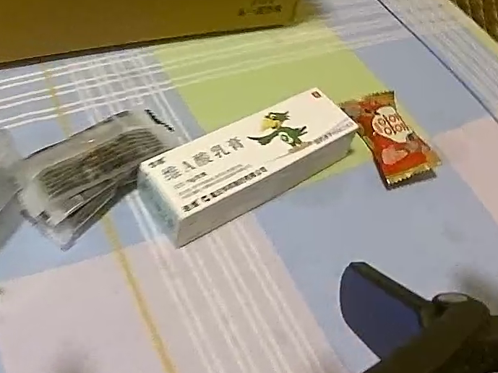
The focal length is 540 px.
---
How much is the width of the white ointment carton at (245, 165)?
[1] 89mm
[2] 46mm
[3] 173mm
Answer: 2
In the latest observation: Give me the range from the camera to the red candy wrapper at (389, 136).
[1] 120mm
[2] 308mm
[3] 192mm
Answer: 2
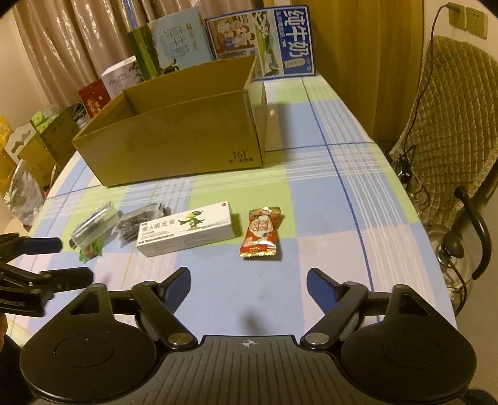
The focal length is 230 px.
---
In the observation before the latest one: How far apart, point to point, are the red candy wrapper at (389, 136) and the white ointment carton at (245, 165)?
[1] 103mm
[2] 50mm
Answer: 1
